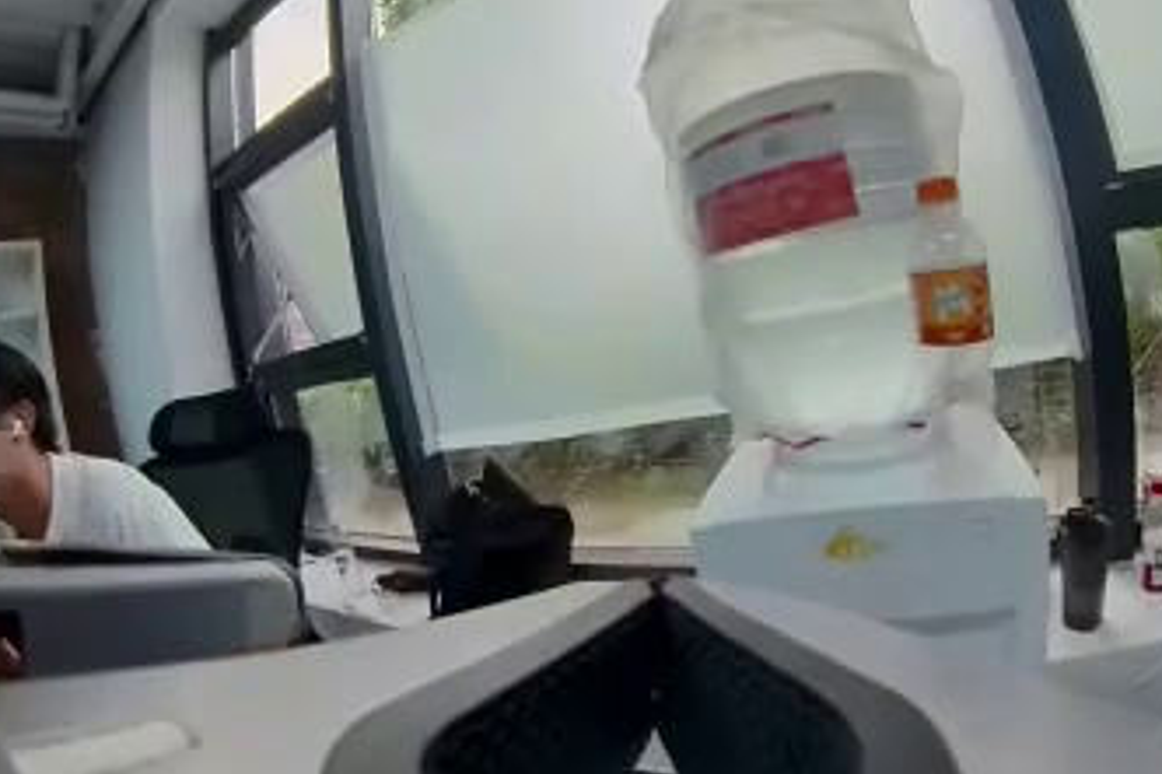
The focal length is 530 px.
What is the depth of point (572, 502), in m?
1.31
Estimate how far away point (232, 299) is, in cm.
166.5
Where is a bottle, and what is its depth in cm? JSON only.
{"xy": [950, 274], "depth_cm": 34.7}
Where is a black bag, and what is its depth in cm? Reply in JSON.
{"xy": [498, 544], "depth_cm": 106.6}
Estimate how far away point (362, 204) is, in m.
1.35
